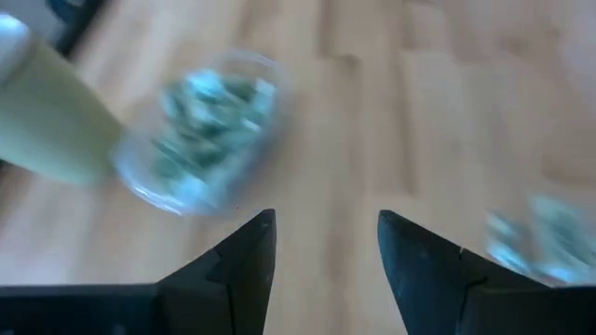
1. Depth reading at the point at (541, 259)? Reply in plain English.
About 18.8 cm.
2. Depth reading at the point at (118, 269)? Reply in plain English.
About 23.5 cm.
3. Depth reading at the point at (326, 163)? Reply in plain English.
About 25.1 cm.
